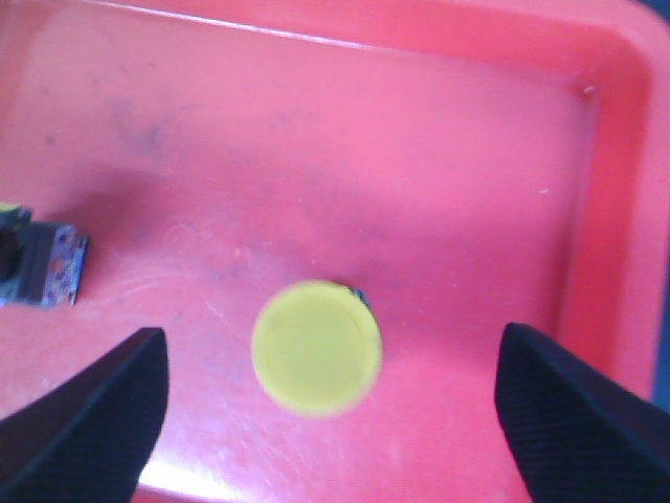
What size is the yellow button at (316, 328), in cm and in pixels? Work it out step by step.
Actual size: about 3.9 cm
Opposite edges: (316, 281), (316, 416)
Apparent size = 416 - 281 = 135 px
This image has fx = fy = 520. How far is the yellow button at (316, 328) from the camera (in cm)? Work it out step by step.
Depth = focal length * actual size / apparent size = 520 * 3.9 / 135 = 15.0 cm
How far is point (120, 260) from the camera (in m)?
0.243
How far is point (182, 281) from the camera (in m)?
0.239
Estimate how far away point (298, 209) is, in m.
0.242
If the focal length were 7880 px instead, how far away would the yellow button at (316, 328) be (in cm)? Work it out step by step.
Depth = focal length * actual size / apparent size = 7880 * 3.9 / 135 = 227.6 cm
